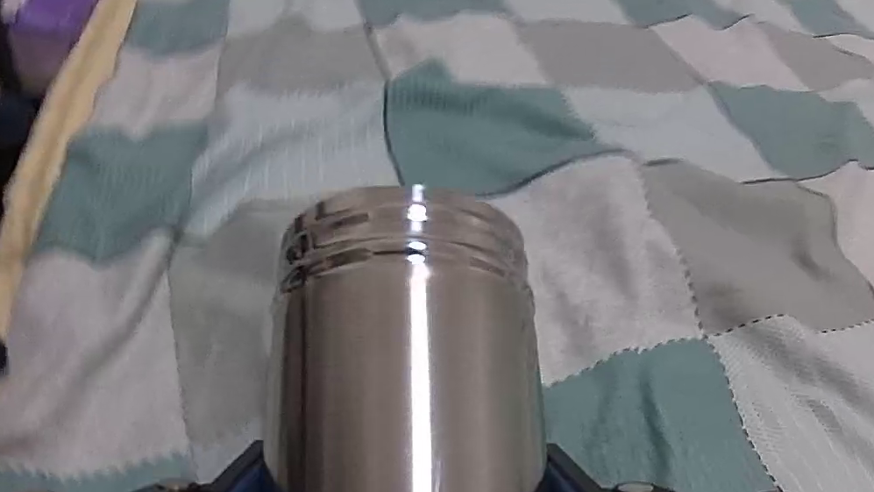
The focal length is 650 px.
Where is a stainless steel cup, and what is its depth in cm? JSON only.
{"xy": [402, 442], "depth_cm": 10.1}
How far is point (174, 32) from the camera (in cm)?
40.0
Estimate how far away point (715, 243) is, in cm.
25.3
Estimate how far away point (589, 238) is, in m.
0.25
